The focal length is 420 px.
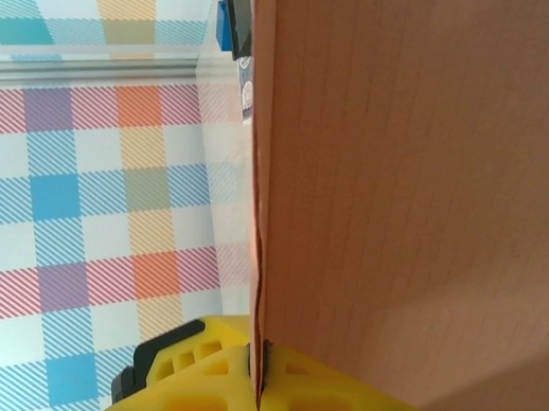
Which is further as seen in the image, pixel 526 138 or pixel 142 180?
pixel 142 180

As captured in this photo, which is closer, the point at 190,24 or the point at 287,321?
the point at 287,321

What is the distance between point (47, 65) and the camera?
781 mm

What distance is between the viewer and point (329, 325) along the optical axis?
0.351ft

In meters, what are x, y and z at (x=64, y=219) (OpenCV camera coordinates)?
(-0.407, 0.028, 0.781)

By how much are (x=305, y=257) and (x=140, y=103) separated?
0.84 m

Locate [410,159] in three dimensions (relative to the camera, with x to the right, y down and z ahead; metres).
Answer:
(0.029, -0.010, 0.090)

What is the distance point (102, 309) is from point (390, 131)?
810 millimetres

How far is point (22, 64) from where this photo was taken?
76.9 centimetres

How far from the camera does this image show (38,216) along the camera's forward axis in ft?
2.52

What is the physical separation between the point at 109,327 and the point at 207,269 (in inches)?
8.61

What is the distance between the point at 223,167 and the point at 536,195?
56.7 centimetres

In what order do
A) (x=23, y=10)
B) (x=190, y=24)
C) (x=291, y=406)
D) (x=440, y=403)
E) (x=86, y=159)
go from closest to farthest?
1. (x=291, y=406)
2. (x=440, y=403)
3. (x=23, y=10)
4. (x=190, y=24)
5. (x=86, y=159)

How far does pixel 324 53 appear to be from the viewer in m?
0.08

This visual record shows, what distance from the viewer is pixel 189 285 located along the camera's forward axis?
2.737 feet

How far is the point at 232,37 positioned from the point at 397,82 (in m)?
0.28

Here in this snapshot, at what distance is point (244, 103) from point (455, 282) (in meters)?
0.33

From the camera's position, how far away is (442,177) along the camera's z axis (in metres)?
0.09

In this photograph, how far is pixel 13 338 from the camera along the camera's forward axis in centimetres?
72.8

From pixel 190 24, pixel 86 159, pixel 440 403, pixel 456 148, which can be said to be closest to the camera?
pixel 456 148

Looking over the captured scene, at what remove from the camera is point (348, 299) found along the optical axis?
10.5 centimetres

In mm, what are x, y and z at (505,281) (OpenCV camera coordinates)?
(58, 19, 106)

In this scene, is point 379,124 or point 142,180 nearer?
point 379,124
